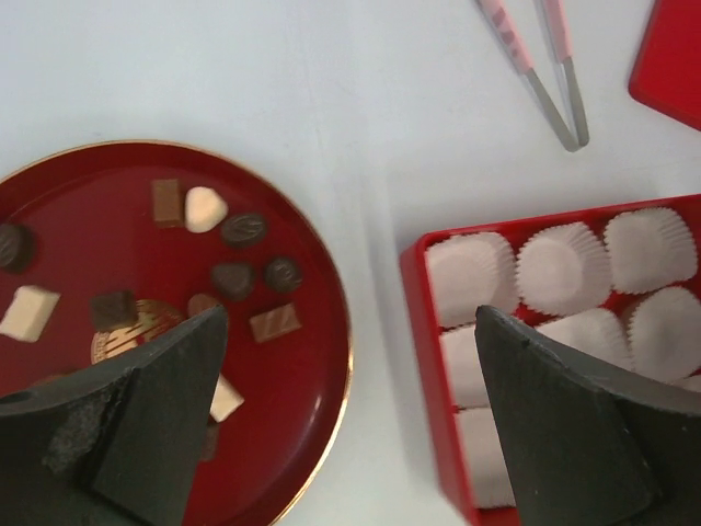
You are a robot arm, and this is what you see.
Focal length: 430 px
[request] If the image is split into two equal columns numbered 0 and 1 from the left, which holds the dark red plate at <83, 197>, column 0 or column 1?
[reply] column 0
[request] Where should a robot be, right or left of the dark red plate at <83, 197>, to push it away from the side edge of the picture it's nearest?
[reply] left
